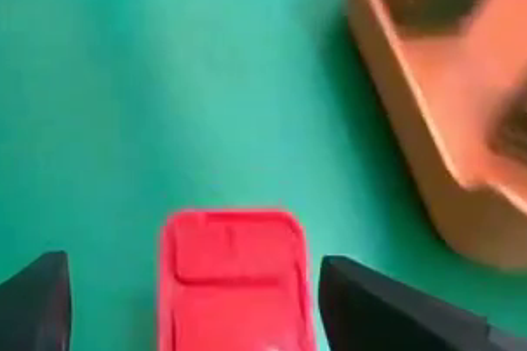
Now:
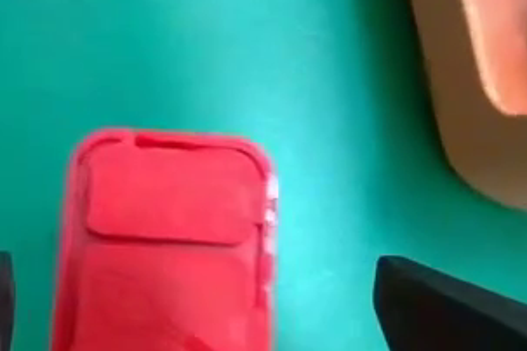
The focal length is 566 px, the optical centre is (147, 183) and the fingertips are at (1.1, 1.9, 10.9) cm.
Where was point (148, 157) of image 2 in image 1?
[215, 226]
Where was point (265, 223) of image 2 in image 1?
[306, 261]
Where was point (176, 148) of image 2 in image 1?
[234, 220]
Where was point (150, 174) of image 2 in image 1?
[217, 237]
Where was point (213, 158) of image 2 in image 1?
[260, 225]
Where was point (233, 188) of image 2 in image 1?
[281, 239]
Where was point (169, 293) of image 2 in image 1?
[238, 315]
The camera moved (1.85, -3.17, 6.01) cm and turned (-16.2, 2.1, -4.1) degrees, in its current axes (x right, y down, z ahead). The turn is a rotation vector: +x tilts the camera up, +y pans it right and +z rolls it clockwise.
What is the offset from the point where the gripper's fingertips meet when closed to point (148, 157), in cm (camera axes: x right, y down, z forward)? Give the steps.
Match in image 1: (215, 226)
Lens distortion: small
With the camera's turn undone = (215, 226) rotated by (16.2, -2.1, 4.1) degrees = (197, 69)
Shift in y = 69 - 157 = -88 px
Pixels from centre = 69 - 183 = -114 px
Depth = (focal length · move down - pixels from centre · move ahead) / shift = (566 · (-3.17) - (-114) · 6.01) / (-88) = (-1794.22 - (-685.14)) / (-88) = -1109.08 / (-88) = 12.6 cm
Right of the camera = (x - centre x) · depth / focal length = (148 - 147) · 12.6 / 566 = 0.0 cm
Down from the camera = (y - centre y) · depth / focal length = (157 - 183) · 12.6 / 566 = -0.6 cm
Offset = (right, down, depth) - fingertips = (0.0, -0.6, 12.6) - (1.1, 1.9, 10.9) = (-1.1, -2.5, 1.7) cm
Between the fingers? no
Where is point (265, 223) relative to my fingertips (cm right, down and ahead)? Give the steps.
Match in image 1: (306, 261)
Lens distortion: small
With the camera's turn undone = (306, 261) rotated by (16.2, -2.1, 4.1) degrees = (283, 110)
Shift in y = 110 - 223 = -113 px
Pixels from centre = 110 - 183 = -73 px
Depth = (focal length · move down - pixels from centre · move ahead) / shift = (566 · (-3.17) - (-73) · 6.01) / (-113) = (-1794.22 - (-438.73)) / (-113) = -1355.49 / (-113) = 12.0 cm
Right of the camera = (x - centre x) · depth / focal length = (265 - 147) · 12.0 / 566 = 2.5 cm
Down from the camera = (y - centre y) · depth / focal length = (223 - 183) · 12.0 / 566 = 0.8 cm
Offset = (right, down, depth) - fingertips = (2.5, 0.8, 12.0) - (1.1, 1.9, 10.9) = (1.4, -1.1, 1.1) cm
Between the fingers? maybe
